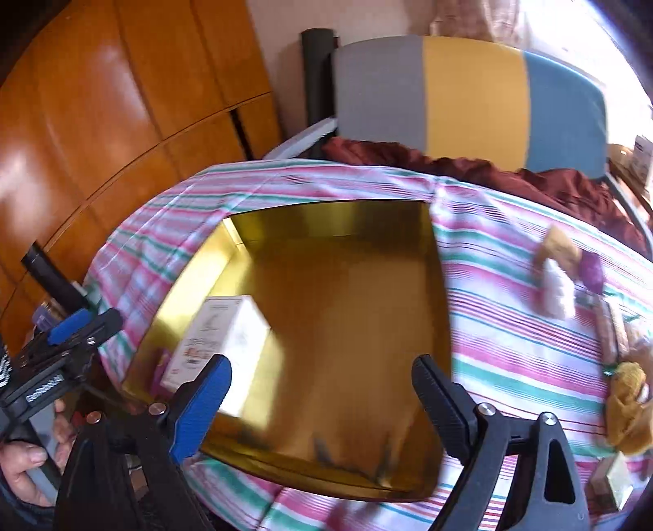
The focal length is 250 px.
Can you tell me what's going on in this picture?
A shiny gold tray holding a white box sits on a striped cloth, with black gripper jaws in front, a hand at the lower left, small items to the right and a chair with a grey, yellow and blue back behind.
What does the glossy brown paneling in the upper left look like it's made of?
Polished wood
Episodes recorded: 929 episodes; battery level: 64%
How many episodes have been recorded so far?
So far, 929 episodes have been recorded.
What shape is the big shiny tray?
Rectangular with rounded corners
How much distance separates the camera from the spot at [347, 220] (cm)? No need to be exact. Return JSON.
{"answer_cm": 31}
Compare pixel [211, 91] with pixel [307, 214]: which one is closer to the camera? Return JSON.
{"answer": "pixel [307, 214]"}
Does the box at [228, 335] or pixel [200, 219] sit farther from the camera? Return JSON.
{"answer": "pixel [200, 219]"}
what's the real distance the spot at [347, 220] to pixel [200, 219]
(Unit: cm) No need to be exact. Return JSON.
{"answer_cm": 34}
